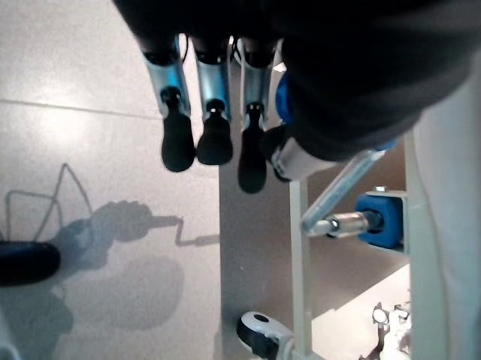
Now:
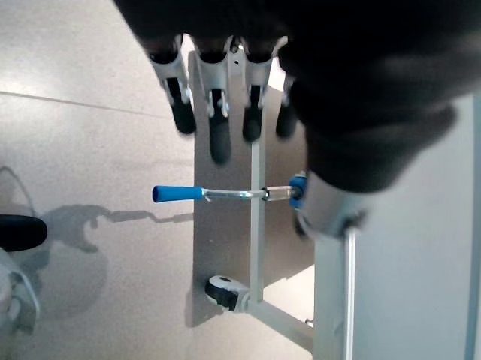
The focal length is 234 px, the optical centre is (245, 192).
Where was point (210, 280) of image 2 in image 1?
[243, 318]
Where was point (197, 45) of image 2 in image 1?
on the gripper
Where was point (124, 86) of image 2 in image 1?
[135, 86]
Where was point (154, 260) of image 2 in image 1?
[173, 295]
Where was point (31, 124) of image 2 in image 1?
[23, 134]
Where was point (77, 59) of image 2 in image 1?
[79, 57]
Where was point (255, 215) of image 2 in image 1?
[298, 238]
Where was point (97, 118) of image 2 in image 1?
[102, 125]
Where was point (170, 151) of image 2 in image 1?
hidden
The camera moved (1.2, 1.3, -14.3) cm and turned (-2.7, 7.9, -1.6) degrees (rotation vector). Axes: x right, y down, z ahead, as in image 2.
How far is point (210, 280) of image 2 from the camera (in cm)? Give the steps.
Same point in image 1: (243, 318)
Lens distortion: small
Corrected for the turn = (243, 318) rotated by (2.7, -7.9, 1.6) degrees = (208, 305)
Shift in y = 305 − 280 = 25 px
Pixels from centre = 305 − 192 = 113 px
Depth = (focal length × move down − pixels from centre × move ahead) ÷ shift = (234 × 1.3 − 113 × (-14.3)) ÷ 25 = (304.2 − (-1615.9)) ÷ 25 = 1920.1 ÷ 25 = 76.8 cm
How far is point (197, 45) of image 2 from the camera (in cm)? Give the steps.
Same point in image 1: it moves with the camera, so can't triangulate
Depth ≈ 10.6 cm
